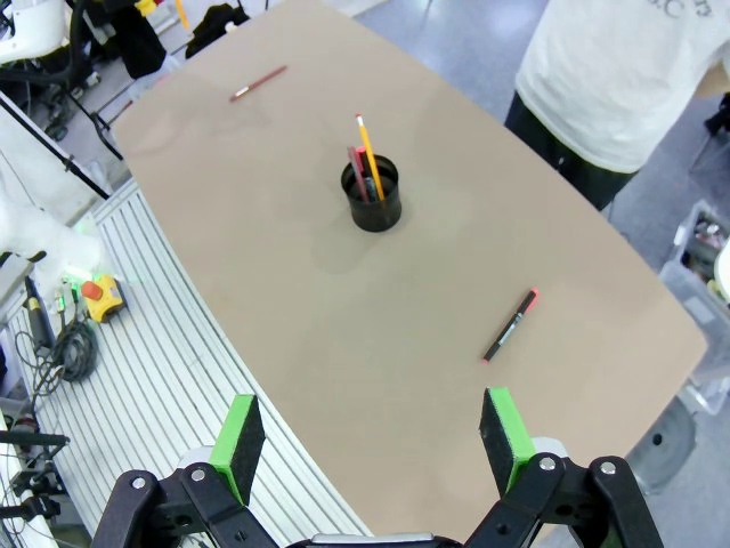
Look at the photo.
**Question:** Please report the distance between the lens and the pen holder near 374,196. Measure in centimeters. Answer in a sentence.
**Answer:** The pen holder near 374,196 is at a depth of 62.9 cm.

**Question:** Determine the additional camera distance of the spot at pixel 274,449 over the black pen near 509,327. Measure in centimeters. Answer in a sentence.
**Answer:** The depth gap between the black pen near 509,327 and the farther spot at pixel 274,449 is 12.3 cm.

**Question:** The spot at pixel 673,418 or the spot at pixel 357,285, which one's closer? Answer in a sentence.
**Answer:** Measured from the camera, the closer of the spot at pixel 357,285 and the spot at pixel 673,418 is the spot at pixel 357,285.

